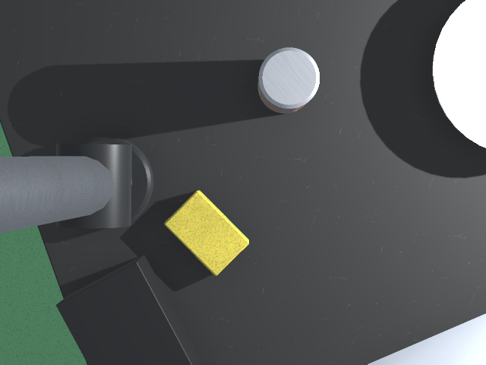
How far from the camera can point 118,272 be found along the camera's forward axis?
1.001 metres

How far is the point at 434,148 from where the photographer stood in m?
1.067

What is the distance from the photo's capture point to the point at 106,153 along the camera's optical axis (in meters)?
0.924

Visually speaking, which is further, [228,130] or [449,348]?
[228,130]

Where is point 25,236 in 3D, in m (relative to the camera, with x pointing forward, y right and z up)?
(1.770, -0.438, -0.109)

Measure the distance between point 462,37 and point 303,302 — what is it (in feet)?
1.217

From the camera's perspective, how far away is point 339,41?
1063 mm

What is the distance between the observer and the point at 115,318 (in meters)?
1.003

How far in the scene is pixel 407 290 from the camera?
3.520 ft

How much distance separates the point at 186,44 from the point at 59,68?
15.7cm

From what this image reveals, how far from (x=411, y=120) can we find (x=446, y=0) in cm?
15.0

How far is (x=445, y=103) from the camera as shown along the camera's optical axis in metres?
1.030

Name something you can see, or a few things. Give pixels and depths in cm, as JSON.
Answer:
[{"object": "can", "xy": [288, 80], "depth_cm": 94.4}]

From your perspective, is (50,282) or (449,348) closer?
(449,348)

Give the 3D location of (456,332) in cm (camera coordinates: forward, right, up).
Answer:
(104.7, 25.5, -17.9)

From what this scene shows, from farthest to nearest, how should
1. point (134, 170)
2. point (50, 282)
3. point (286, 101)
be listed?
point (50, 282), point (134, 170), point (286, 101)

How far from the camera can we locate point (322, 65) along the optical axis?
106.5cm

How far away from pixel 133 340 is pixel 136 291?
0.056 m
